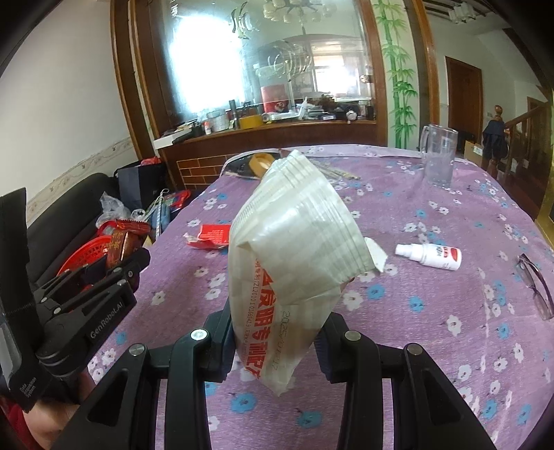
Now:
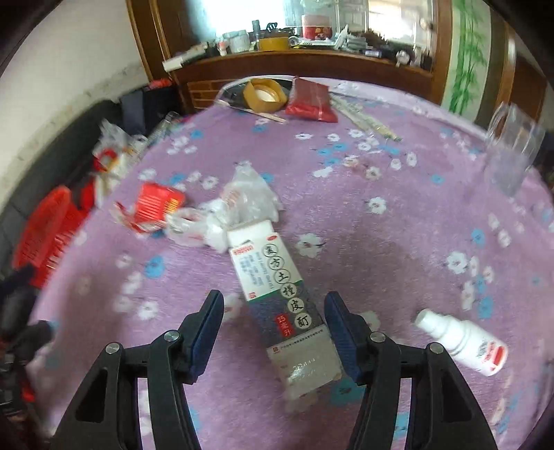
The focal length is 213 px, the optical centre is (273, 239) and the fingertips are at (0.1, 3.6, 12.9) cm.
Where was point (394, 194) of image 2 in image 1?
[362, 207]
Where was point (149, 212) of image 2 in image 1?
[216, 239]
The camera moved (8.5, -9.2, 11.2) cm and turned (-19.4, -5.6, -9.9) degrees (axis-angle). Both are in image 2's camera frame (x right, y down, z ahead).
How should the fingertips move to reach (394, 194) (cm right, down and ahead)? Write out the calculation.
Match in image 1: (362, 207)
Lens distortion: too large to triangulate
Estimated depth ≈ 19.7 cm
Right of the camera ≈ 12.9 cm
Down from the camera ≈ -4.8 cm
From the fingertips = (right, down, depth) - fingertips = (12.9, -4.8, 19.7) - (0.1, 3.6, 12.9) = (12.8, -8.4, 6.8) cm
Between the fingers? no
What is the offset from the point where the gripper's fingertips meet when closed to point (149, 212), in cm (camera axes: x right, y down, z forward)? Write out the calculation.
Match in image 1: (216, 239)
Lens distortion: too large to triangulate
Estimated depth ≈ 19.9 cm
Right of the camera ≈ -13.2 cm
Down from the camera ≈ -2.9 cm
From the fingertips = (right, down, depth) - fingertips = (-13.2, -2.9, 19.9) - (0.1, 3.6, 12.9) = (-13.3, -6.5, 7.0) cm
Between the fingers? no
